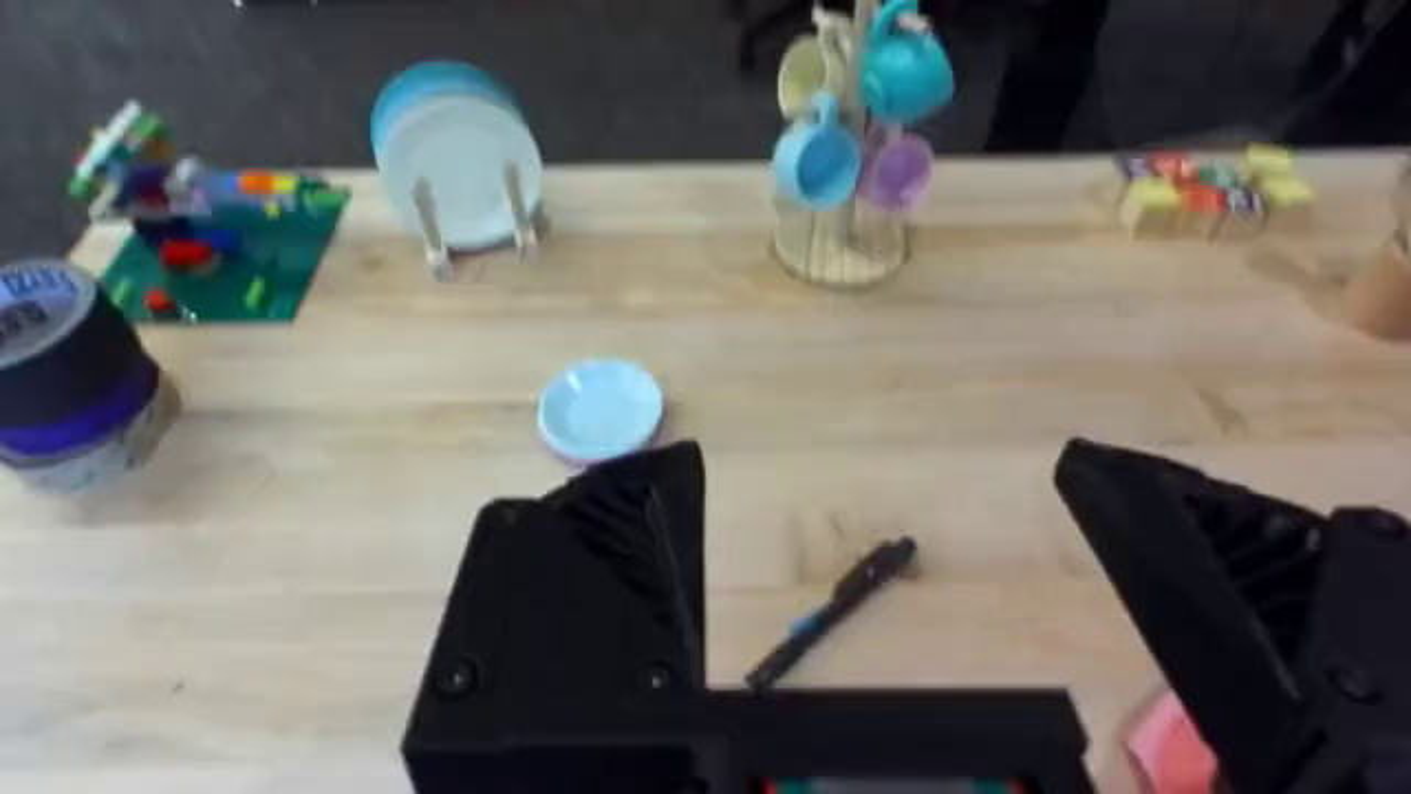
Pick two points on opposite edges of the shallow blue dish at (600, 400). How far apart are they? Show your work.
Real span ≈ 7.9 cm
Opposite edges: (539, 412), (662, 412)
Span in the image = 662 − 539 = 123 px
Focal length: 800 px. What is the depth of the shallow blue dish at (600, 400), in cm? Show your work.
Depth = focal length × real span ÷ span in the image = 800 × 7.9 ÷ 123 = 51.4 cm
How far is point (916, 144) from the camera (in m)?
0.581
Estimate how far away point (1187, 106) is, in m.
2.296
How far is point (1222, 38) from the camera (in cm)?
254.2
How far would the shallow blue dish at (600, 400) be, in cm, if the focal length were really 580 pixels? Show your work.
Depth = focal length × real span ÷ span in the image = 580 × 7.9 ÷ 123 = 37.3 cm
